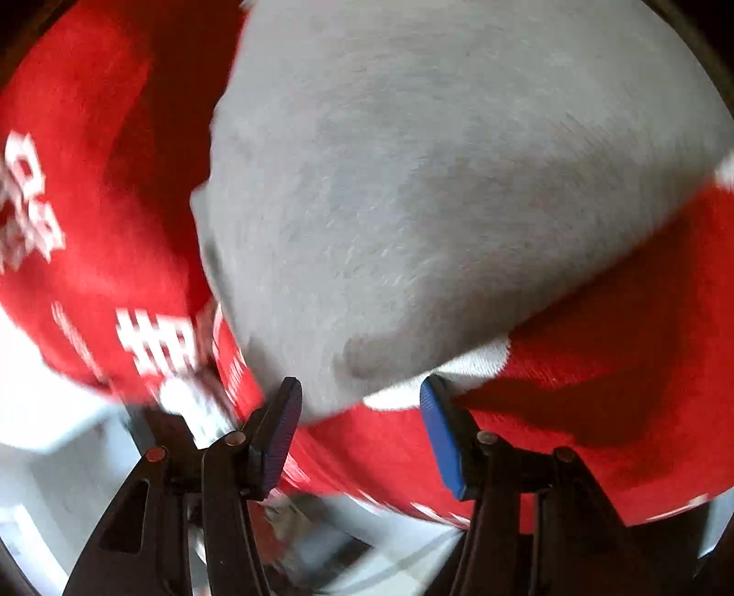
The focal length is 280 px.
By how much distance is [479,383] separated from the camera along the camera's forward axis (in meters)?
0.104

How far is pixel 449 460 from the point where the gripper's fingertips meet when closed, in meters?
0.059

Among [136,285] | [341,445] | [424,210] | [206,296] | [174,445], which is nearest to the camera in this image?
[424,210]

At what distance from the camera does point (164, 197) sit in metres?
0.266

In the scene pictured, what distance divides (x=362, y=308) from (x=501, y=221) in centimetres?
7.2

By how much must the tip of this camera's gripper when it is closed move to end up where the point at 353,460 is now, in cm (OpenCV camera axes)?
(-0.6, 10.8, 12.1)

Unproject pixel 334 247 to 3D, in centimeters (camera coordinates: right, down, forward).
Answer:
(-1.2, -3.1, 13.2)

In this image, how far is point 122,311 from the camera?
40.2 cm

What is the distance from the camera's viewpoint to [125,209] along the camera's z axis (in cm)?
23.4

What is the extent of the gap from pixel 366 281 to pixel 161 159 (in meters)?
0.286

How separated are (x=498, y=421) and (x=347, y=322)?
8.5 cm

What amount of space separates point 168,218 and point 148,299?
0.647ft

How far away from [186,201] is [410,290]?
0.338 metres

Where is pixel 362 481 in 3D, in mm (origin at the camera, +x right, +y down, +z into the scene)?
(3, 182, 266)

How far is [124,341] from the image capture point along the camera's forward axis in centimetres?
48.4

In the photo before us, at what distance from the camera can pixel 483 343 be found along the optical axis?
0.097 metres

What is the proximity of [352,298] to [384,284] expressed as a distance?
2.1cm

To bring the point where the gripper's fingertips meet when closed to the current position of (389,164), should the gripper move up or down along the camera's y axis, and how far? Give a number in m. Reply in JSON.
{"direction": "up", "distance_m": 0.093}

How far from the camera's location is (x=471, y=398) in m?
0.109

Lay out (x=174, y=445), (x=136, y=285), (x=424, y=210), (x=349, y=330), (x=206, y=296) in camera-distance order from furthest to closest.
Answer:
1. (x=206, y=296)
2. (x=136, y=285)
3. (x=174, y=445)
4. (x=349, y=330)
5. (x=424, y=210)

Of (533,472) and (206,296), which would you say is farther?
(206,296)

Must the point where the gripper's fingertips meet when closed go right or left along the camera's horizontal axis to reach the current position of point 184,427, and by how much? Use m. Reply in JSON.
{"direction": "left", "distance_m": 0.185}

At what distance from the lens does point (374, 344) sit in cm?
13.0

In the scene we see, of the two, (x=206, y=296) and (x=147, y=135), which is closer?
(x=147, y=135)

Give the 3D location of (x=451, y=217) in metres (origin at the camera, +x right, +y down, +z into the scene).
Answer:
(0.032, -0.032, 0.090)

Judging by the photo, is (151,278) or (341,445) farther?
(151,278)
